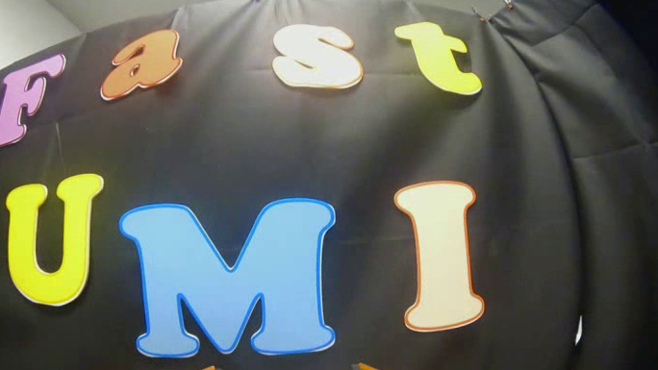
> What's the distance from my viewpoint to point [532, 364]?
I'd estimate 448 millimeters.
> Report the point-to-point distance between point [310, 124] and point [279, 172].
~114 millimeters
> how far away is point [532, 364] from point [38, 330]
roughly 1036 millimeters
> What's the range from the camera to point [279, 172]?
The depth is 493 millimeters.
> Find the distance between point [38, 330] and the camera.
Close to 323 millimeters.
